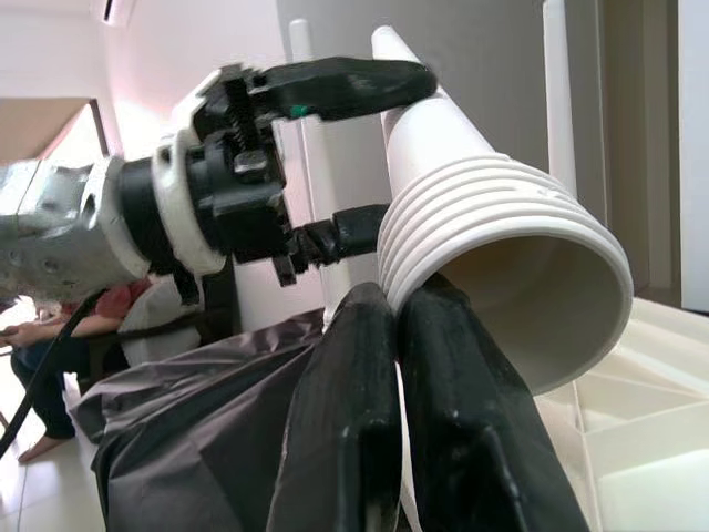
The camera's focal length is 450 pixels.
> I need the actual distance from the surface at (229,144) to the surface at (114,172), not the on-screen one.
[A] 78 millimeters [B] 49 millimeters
[B] 49 millimeters
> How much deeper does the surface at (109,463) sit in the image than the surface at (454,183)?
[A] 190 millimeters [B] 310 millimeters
[B] 310 millimeters
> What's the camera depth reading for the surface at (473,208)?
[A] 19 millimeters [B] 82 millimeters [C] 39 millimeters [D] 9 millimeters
[B] 82 millimeters
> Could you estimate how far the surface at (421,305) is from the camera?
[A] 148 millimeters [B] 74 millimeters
[B] 74 millimeters
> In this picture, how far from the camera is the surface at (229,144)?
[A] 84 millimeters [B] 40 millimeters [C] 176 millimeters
[C] 176 millimeters
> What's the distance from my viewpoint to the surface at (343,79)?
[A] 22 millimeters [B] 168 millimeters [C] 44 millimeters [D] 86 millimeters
[B] 168 millimeters
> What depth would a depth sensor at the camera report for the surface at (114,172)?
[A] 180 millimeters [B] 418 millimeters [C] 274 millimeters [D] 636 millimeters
[A] 180 millimeters
